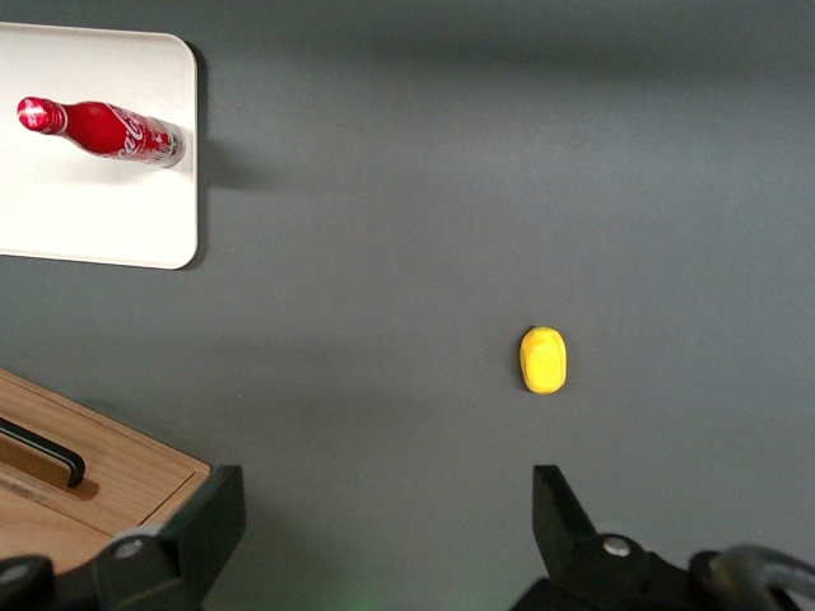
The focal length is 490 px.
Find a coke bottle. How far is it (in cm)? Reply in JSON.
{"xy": [110, 130], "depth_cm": 45.4}
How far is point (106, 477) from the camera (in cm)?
55.4
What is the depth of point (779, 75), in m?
0.525
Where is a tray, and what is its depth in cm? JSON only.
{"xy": [91, 210], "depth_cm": 59.6}
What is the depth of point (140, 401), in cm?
64.3
